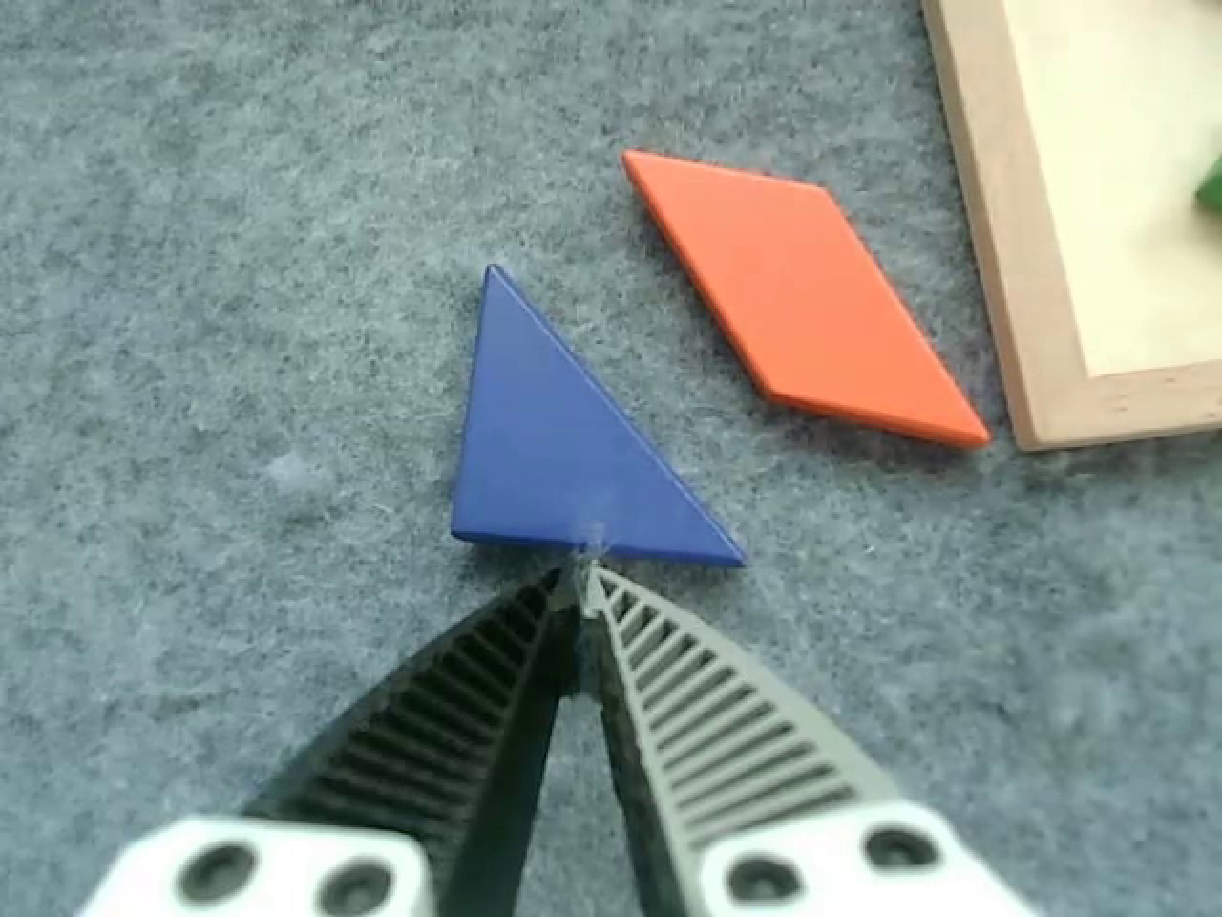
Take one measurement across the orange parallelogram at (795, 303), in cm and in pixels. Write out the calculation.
Real size ≈ 2.5 cm
Edge pixels: (733, 346), (869, 254)
Size in pixels = √((869 - 733)² + (346 - 254)²) = 164 px
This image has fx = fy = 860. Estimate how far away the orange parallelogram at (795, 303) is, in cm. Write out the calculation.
Depth = focal length × real size / size in pixels = 860 × 2.5 / 164 = 13.1 cm
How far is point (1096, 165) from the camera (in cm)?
13.9
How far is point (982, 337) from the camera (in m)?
0.140
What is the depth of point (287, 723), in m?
0.141
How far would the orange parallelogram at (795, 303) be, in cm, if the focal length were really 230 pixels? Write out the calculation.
Depth = focal length × real size / size in pixels = 230 × 2.5 / 164 = 3.5 cm
